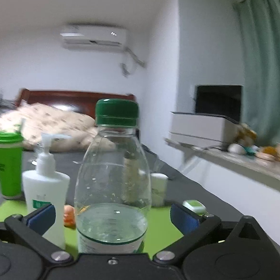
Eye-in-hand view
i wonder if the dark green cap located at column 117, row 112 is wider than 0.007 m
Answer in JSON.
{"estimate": true}
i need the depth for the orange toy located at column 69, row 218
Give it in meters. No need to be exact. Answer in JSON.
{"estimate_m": 0.33}
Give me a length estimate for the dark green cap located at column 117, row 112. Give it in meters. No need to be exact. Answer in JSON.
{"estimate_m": 0.03}
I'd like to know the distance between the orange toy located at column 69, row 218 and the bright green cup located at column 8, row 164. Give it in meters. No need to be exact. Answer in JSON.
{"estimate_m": 0.21}
